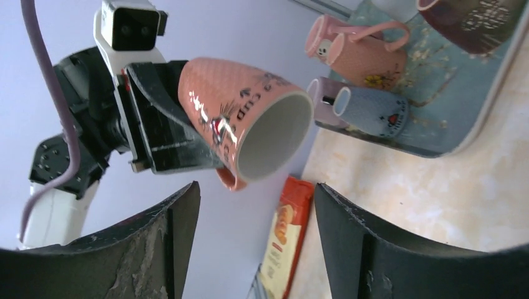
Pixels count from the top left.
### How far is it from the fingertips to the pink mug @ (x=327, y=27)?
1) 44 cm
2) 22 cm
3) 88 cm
1

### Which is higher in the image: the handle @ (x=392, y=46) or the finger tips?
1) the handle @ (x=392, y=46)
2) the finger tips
1

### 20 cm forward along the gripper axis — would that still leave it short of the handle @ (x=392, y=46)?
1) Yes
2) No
1

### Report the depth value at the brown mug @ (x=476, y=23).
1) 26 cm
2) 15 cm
1

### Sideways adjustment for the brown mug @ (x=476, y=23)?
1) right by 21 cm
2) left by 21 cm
1

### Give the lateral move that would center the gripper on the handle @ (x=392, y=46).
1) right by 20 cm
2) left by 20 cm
1

